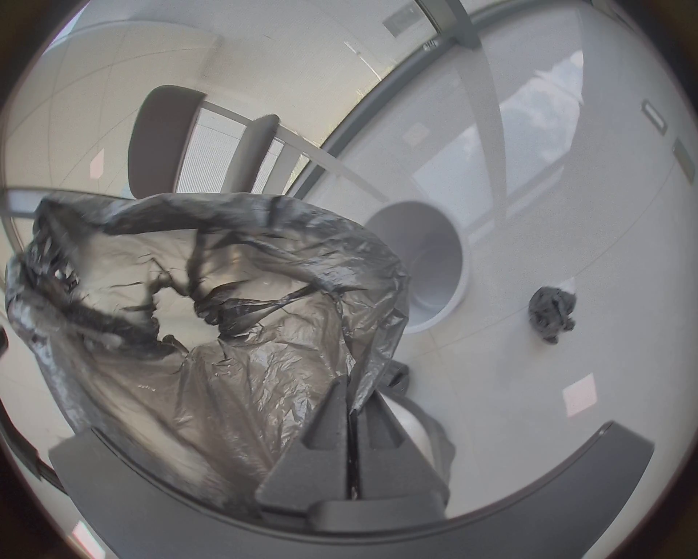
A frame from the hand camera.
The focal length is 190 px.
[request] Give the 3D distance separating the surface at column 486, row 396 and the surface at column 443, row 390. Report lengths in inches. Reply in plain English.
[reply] The estimated distance from the surface at column 443, row 390 to the surface at column 486, row 396 is 4.6 inches.
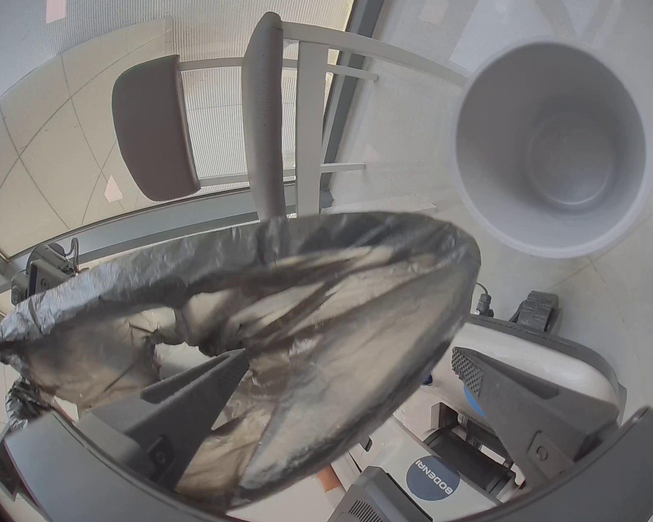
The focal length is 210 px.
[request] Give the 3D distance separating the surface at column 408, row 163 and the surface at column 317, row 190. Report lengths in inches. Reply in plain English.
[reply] The estimated distance from the surface at column 317, row 190 to the surface at column 408, row 163 is 15.3 inches.
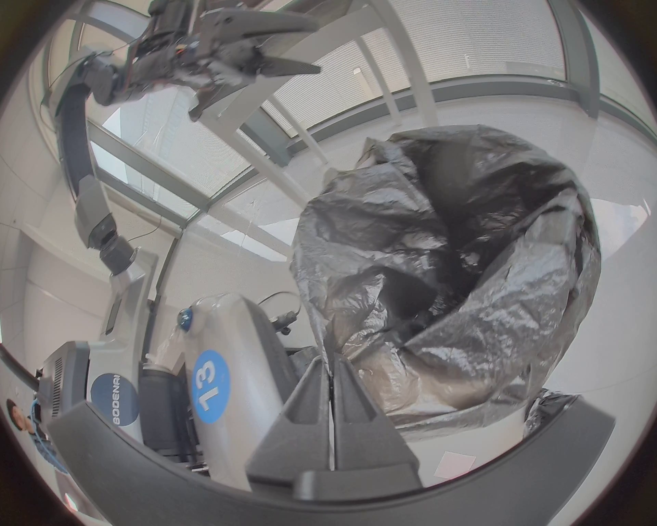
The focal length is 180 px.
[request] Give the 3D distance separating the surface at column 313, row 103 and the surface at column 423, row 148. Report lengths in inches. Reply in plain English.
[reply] The estimated distance from the surface at column 423, row 148 to the surface at column 313, row 103 is 33.2 inches.
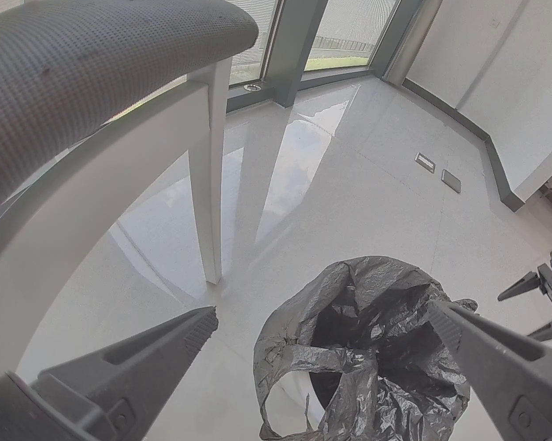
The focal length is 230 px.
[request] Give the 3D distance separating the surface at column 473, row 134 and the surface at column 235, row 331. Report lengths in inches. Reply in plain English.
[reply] The estimated distance from the surface at column 235, row 331 to the surface at column 473, row 134 is 102.3 inches.
